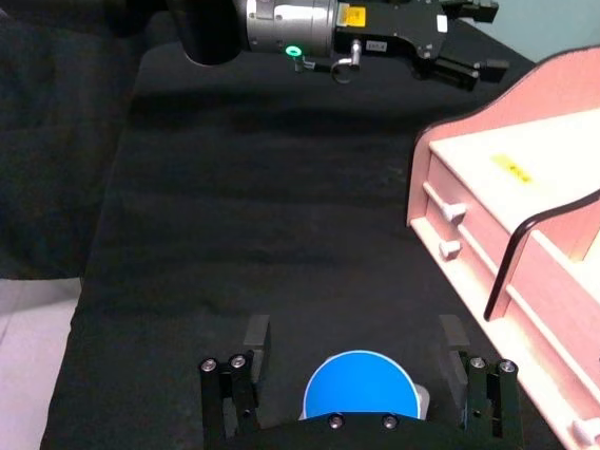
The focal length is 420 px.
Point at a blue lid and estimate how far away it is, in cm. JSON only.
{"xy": [354, 381], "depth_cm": 20.2}
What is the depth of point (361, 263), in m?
0.330
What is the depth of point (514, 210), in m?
0.251
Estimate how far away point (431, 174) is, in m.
0.322
